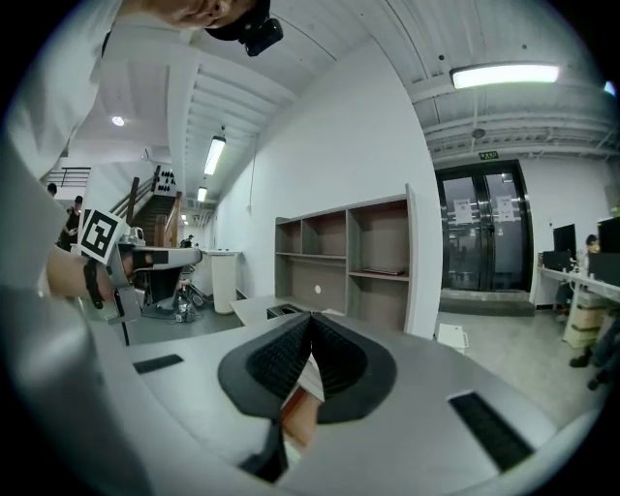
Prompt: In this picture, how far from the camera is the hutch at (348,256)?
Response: Seen from the camera, the hutch at (348,256) lies at a depth of 611 mm.

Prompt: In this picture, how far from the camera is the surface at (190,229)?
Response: Seen from the camera, the surface at (190,229) lies at a depth of 4173 mm.

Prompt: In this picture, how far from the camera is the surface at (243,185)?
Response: Seen from the camera, the surface at (243,185) lies at a depth of 2210 mm.

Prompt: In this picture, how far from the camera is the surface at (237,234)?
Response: Seen from the camera, the surface at (237,234) lies at a depth of 2253 mm.

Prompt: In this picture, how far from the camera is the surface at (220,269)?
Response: Seen from the camera, the surface at (220,269) lies at a depth of 1568 mm.

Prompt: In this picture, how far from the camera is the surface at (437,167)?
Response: Seen from the camera, the surface at (437,167) lies at a depth of 2193 mm.

